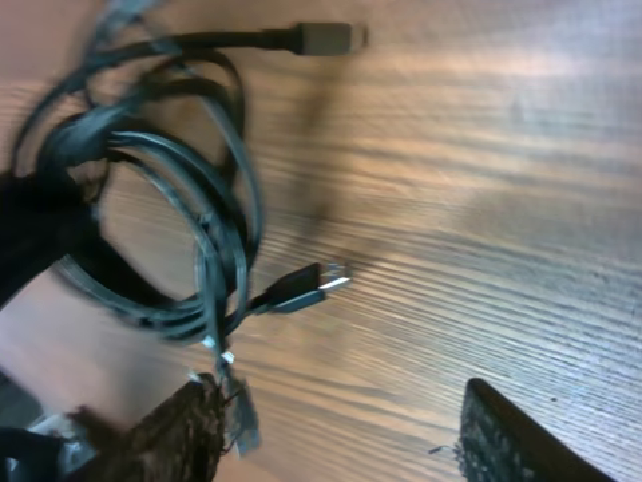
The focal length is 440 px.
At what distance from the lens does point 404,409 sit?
0.220 meters

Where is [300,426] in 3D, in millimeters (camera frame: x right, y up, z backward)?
(-13, -119, -281)

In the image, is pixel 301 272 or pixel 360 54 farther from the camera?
pixel 301 272

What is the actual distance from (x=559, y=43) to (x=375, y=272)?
11.7cm

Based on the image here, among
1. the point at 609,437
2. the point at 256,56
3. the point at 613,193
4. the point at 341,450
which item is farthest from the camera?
the point at 341,450

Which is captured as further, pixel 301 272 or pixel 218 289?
pixel 301 272

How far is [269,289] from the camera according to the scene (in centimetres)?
23.7

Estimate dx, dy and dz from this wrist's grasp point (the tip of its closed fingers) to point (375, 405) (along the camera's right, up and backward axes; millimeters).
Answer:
(23, -54, -138)

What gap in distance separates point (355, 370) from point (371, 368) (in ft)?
0.038

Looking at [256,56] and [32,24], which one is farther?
[32,24]

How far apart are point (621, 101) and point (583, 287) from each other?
6.3cm

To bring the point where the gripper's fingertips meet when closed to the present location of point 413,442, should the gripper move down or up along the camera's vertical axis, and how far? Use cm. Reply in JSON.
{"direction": "down", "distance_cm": 7.1}

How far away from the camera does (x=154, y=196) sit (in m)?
0.299

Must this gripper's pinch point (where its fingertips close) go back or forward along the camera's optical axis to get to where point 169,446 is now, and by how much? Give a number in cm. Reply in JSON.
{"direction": "back", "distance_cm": 2.9}

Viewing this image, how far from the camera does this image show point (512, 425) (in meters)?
0.068

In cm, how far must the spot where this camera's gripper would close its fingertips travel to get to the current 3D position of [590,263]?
10.4

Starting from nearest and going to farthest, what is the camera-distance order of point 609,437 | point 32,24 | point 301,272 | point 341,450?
1. point 609,437
2. point 301,272
3. point 341,450
4. point 32,24

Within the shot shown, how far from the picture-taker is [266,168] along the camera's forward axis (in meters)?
0.226

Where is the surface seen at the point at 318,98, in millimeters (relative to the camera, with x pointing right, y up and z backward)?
(-1, 63, -192)

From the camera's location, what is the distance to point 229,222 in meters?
0.163

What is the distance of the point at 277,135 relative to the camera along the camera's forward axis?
214 millimetres

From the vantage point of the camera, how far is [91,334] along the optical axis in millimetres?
453

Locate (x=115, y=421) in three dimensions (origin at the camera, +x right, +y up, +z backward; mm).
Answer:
(-226, -199, -493)

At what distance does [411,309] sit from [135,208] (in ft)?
0.721

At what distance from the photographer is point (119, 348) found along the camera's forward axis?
42.0cm

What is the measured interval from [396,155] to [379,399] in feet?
0.426

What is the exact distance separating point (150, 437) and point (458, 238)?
5.35 inches
